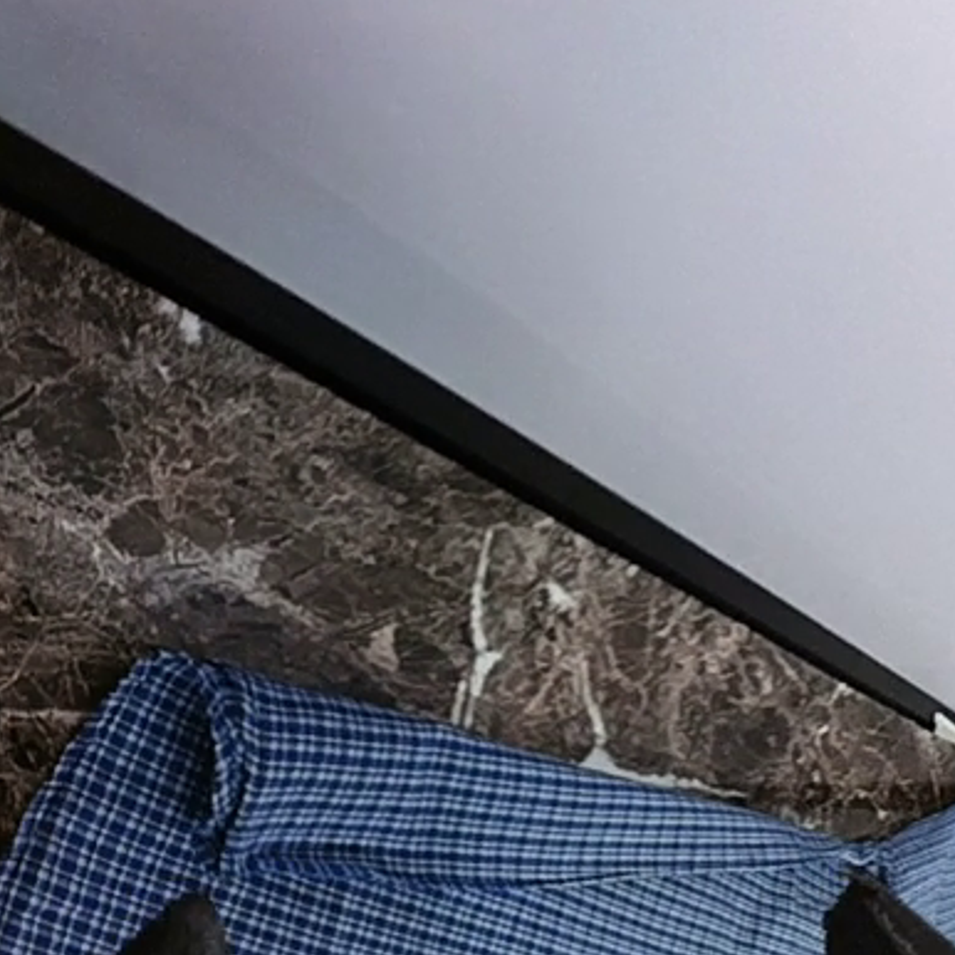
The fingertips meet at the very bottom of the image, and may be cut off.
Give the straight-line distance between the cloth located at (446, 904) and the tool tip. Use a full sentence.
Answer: The cloth located at (446, 904) is located 18 cm from the end effector's fingertips.
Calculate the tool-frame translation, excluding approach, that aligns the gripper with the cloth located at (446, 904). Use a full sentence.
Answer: To center the cloth located at (446, 904) on the tool axis, the gripper moves 2 cm left and 14 cm down.
